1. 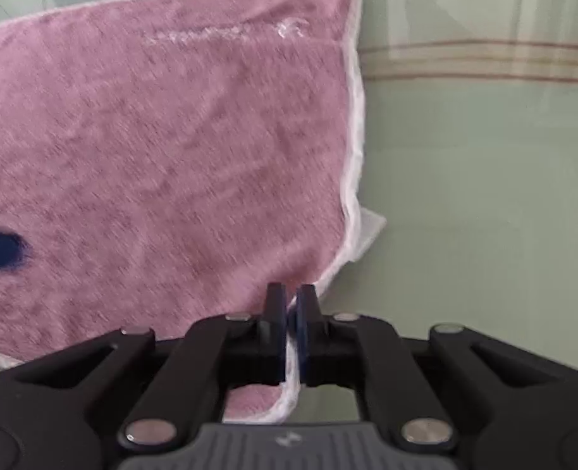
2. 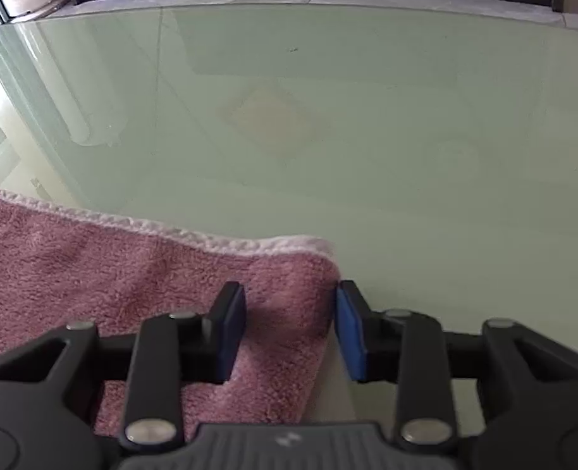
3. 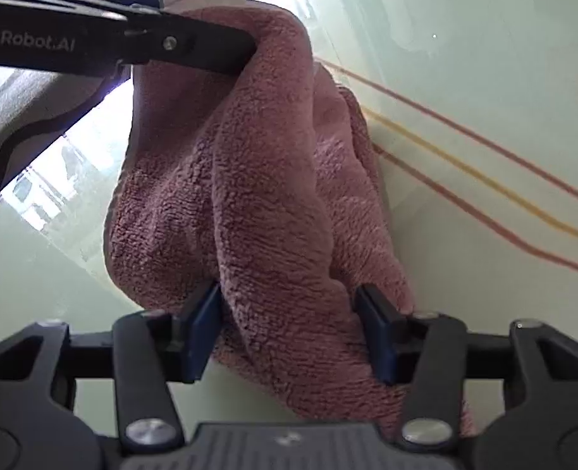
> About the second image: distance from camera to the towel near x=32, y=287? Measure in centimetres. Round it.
Its depth is about 18 centimetres.
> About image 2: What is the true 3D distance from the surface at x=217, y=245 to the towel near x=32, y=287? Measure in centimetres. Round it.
About 9 centimetres, straight-line.
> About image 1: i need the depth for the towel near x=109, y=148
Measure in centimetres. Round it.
27 centimetres, roughly.
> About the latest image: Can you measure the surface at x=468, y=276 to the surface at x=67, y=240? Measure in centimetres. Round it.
28 centimetres or so.
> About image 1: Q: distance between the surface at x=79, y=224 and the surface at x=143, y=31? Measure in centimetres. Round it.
Around 19 centimetres, point to point.
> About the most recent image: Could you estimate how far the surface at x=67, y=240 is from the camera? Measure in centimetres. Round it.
Estimated at 33 centimetres.
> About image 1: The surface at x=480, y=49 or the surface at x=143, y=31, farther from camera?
That would be the surface at x=143, y=31.
